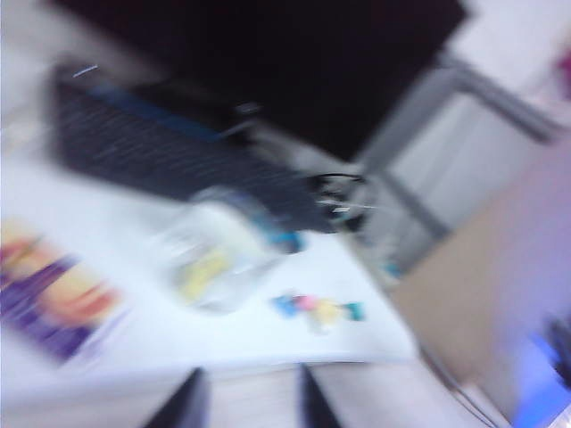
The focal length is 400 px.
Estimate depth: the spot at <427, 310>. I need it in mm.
It's roughly 725 mm from the lens.

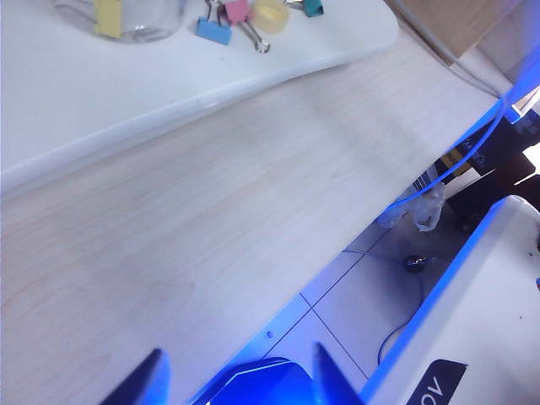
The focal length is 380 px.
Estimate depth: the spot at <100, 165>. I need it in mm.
It's roughly 278 mm from the lens.

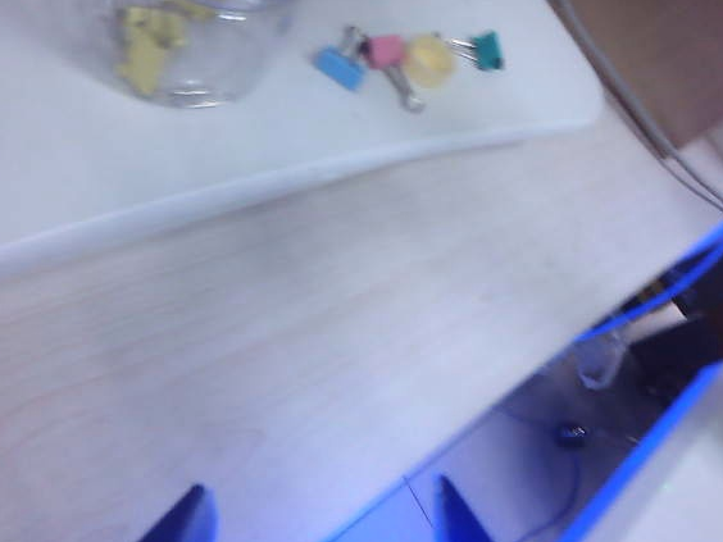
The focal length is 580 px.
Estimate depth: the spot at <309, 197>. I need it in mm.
It's roughly 350 mm from the lens.

